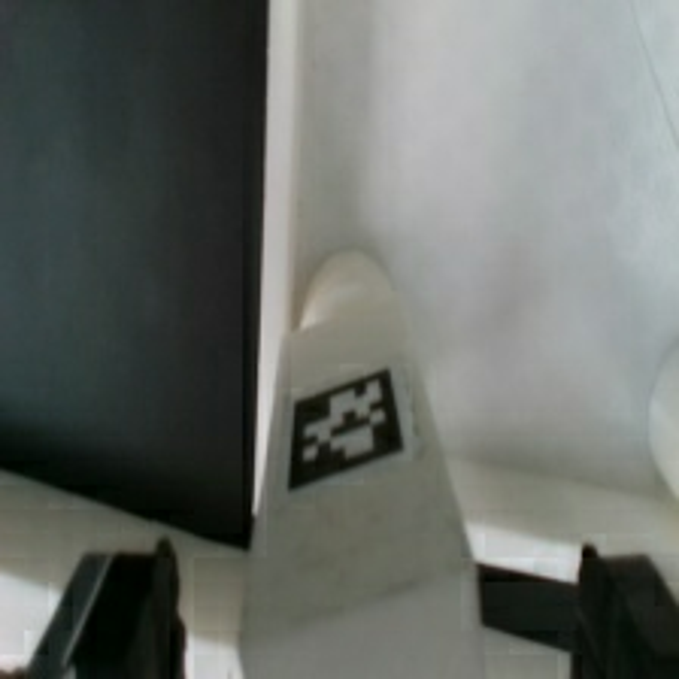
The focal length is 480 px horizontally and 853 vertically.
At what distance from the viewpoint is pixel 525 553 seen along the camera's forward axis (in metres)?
0.141

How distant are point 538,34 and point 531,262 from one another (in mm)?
38

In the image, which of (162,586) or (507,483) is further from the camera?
(507,483)

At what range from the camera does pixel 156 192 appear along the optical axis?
0.488 feet

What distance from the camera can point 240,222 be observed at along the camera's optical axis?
151mm

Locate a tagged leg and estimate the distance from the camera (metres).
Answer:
(359, 456), 0.082 metres

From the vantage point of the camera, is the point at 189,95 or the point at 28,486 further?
the point at 28,486

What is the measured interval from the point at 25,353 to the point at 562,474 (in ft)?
0.595

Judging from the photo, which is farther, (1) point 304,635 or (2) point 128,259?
(2) point 128,259

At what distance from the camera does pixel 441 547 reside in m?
0.065

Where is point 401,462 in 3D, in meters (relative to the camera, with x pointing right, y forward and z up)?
(0.009, 0.078, -0.012)

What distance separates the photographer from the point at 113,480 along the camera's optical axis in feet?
0.546

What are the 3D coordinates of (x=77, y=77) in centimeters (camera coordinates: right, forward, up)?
(-7.9, 14.3, 4.3)

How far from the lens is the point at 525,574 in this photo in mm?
174

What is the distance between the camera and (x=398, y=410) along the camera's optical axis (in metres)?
0.088

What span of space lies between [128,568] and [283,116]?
68mm

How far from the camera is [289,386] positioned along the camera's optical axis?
0.102 metres

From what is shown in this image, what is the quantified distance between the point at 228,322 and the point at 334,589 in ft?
0.331
